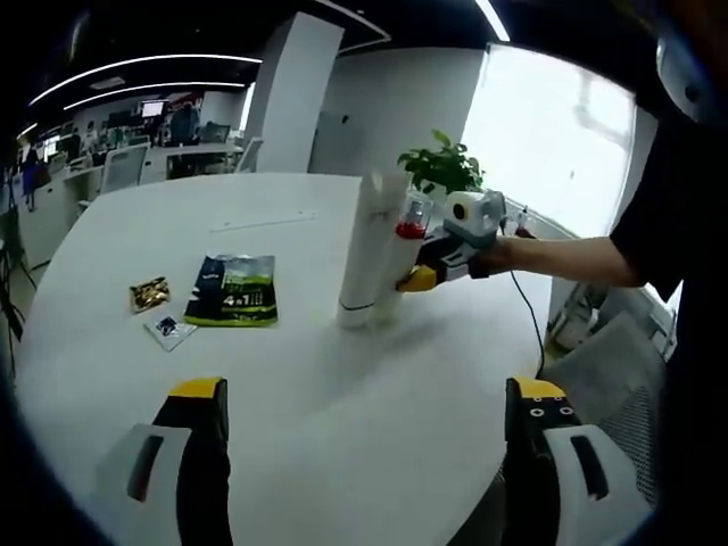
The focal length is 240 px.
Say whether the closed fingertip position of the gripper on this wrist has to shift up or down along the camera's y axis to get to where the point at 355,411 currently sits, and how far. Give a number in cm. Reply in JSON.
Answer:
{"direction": "down", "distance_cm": 7.4}

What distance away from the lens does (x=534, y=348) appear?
1.068 feet

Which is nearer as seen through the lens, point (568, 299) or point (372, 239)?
point (372, 239)

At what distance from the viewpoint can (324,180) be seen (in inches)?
41.03

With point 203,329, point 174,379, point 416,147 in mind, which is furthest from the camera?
point 416,147

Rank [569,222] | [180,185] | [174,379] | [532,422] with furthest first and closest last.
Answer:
[569,222] → [180,185] → [174,379] → [532,422]

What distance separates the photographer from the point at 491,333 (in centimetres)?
33.9

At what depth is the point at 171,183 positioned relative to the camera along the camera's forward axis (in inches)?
24.39

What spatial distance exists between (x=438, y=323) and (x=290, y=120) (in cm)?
298.3

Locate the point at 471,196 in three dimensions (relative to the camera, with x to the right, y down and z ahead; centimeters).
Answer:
(14.0, -10.5, 29.6)

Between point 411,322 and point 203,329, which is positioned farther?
point 411,322

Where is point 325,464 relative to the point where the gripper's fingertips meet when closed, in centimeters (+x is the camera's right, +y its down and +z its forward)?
(-3.1, 9.8, 1.6)

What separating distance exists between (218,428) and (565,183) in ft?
8.518

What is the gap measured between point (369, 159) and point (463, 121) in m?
1.349

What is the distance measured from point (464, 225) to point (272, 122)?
2.845 m

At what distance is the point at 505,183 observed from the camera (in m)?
2.021

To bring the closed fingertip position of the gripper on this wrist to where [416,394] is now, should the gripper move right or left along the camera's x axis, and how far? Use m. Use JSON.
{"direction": "right", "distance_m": 0.052}

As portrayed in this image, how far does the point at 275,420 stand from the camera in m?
0.163

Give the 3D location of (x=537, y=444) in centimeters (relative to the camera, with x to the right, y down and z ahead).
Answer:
(5.5, 5.6, 4.8)

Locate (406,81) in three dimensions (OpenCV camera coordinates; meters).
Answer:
(0.474, -2.406, 2.286)

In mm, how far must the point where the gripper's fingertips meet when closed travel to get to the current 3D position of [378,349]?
146

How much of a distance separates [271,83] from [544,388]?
3122 millimetres

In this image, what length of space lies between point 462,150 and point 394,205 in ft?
3.187

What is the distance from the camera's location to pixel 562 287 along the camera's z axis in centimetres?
178.8

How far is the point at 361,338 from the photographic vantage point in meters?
0.274

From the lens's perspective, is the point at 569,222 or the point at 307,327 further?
the point at 569,222

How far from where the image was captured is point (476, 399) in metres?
0.224
